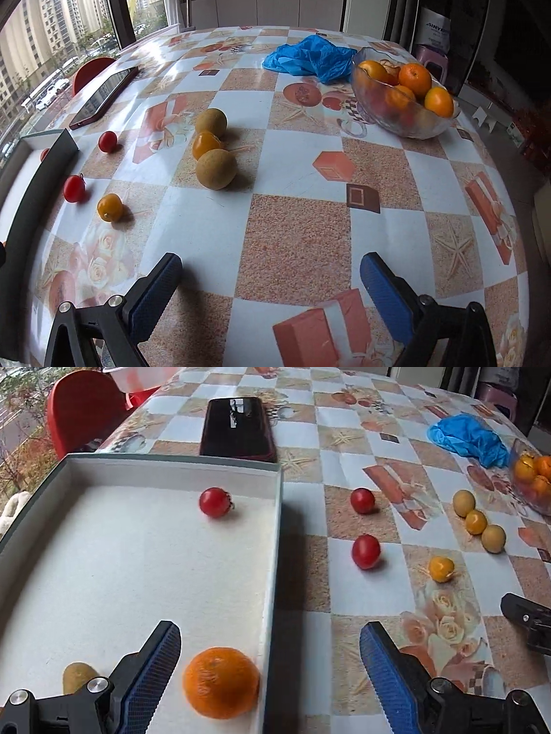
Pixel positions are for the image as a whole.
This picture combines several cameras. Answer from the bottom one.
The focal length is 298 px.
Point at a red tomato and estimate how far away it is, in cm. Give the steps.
Location: (215, 502)
Opposite edges: (204, 490), (226, 514)
Apparent size = sqrt((226 - 204)^2 + (514 - 490)^2) = 33 px
Real size ≈ 2.6 cm
Distance = focal length * real size / apparent size = 298 * 2.6 / 33 = 23.5 cm
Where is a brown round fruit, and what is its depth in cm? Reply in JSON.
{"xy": [80, 675], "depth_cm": 11.9}
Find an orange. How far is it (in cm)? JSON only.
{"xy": [221, 683], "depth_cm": 12.2}
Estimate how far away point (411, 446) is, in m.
0.341
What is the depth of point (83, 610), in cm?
17.0
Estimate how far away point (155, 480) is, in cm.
24.9
